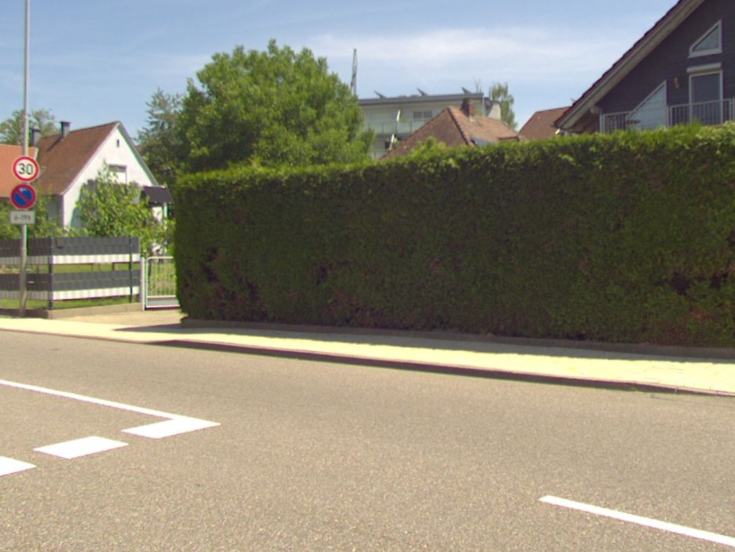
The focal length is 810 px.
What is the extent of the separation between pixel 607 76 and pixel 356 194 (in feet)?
44.5

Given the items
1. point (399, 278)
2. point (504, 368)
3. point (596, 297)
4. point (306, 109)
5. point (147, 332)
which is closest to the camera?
point (504, 368)

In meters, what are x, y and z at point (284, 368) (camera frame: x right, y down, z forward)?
(-1.05, 1.14, 10.37)

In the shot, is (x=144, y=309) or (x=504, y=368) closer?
(x=504, y=368)

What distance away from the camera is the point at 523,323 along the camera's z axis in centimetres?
1079

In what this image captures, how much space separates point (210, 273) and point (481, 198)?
20.4 feet

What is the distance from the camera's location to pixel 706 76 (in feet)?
73.1

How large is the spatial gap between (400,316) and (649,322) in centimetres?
366

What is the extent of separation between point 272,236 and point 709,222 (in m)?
7.00

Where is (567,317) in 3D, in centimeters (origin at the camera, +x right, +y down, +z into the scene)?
(257, 51, 1038)

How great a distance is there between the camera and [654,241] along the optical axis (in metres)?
9.76

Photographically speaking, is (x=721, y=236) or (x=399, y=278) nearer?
(x=721, y=236)

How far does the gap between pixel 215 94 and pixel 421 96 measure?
20749mm

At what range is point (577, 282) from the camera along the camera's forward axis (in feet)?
33.7

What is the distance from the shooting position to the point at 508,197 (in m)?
10.8

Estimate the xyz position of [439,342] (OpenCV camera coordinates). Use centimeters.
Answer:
(104, 92, 1151)

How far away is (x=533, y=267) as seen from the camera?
10.6 metres

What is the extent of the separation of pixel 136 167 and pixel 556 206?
43461 millimetres

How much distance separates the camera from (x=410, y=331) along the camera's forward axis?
39.4ft

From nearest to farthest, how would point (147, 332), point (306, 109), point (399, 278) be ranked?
1. point (399, 278)
2. point (147, 332)
3. point (306, 109)

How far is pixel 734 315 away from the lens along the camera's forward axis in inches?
374

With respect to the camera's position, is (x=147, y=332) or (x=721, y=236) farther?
(x=147, y=332)

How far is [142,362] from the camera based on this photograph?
1129 cm
